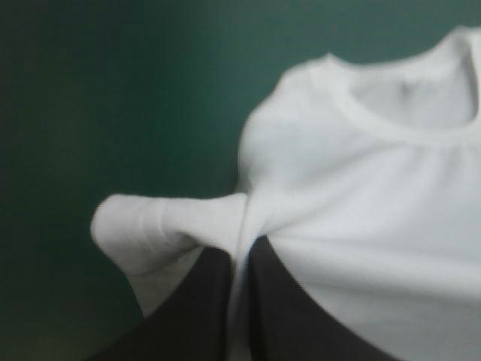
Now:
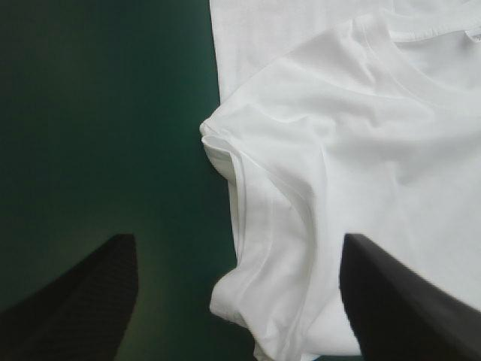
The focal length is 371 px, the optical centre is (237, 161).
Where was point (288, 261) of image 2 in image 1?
out of view
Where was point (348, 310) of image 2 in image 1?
on the gripper
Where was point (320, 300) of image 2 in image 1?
out of view
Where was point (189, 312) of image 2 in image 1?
out of view
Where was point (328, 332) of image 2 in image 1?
out of view
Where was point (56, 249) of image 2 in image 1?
out of view
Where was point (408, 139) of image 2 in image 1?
out of view
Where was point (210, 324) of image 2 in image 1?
out of view
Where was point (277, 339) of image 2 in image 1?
out of view
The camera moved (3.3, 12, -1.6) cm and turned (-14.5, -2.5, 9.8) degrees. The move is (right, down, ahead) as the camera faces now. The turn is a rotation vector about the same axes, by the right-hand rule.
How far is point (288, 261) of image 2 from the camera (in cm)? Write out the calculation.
Match in image 1: out of view, so can't triangulate
Depth ≈ 28.8 cm
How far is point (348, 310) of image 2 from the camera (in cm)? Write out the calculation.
Match in image 1: it moves with the camera, so can't triangulate
Depth ≈ 11.3 cm
